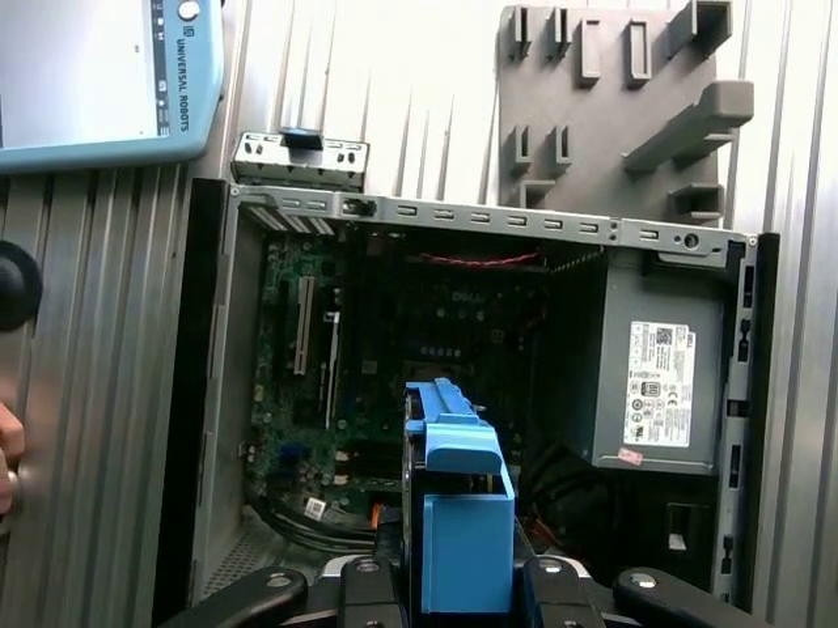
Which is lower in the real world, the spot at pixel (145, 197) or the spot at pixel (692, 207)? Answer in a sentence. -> The spot at pixel (145, 197) is lower.
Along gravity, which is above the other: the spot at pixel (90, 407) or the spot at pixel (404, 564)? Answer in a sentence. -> It's the spot at pixel (404, 564).
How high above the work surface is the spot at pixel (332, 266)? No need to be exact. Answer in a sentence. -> Its height is 2 cm.
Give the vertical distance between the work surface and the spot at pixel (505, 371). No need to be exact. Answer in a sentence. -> It's 2 cm up.
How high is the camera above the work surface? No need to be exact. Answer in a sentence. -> It's 48 cm up.
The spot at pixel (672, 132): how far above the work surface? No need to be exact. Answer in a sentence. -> Its height is 9 cm.
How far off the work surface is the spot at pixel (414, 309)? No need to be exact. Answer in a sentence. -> It's 2 cm up.
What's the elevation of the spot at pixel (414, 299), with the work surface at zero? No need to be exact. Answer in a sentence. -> It's 2 cm up.
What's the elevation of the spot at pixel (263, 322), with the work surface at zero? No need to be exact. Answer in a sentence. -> Its height is 2 cm.
